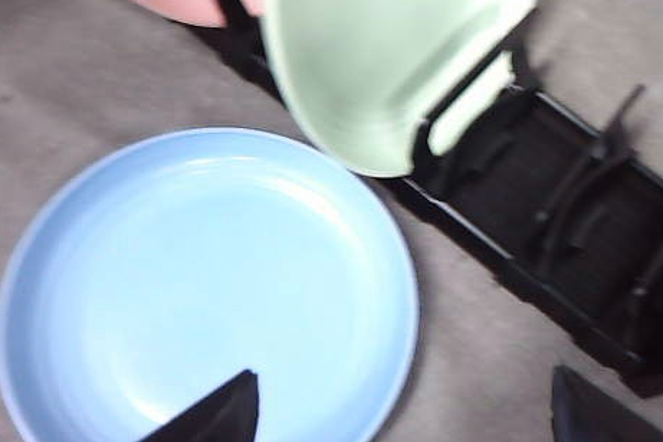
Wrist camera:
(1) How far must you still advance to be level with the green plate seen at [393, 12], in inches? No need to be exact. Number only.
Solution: 11
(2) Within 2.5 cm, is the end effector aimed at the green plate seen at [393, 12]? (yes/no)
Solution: no
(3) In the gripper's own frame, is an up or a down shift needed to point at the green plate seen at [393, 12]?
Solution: up
